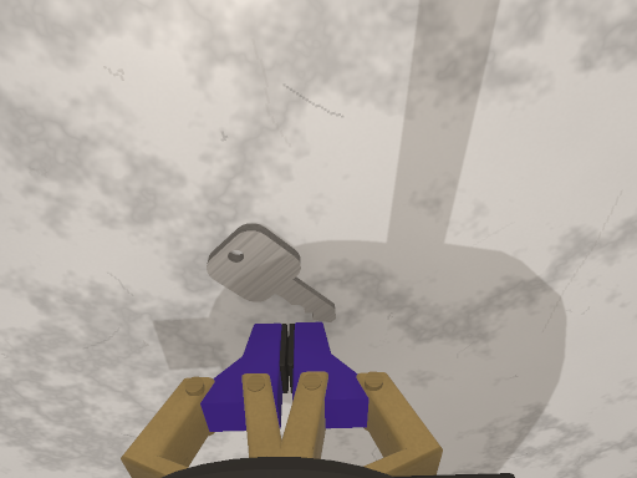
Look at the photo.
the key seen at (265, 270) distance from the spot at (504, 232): 6.2 centimeters.
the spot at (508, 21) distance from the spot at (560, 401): 13.9 centimeters.
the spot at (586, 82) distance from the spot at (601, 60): 0.5 centimeters.
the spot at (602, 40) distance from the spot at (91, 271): 12.7 centimeters.
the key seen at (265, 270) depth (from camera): 11.7 centimeters.
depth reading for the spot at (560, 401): 16.8 centimeters.
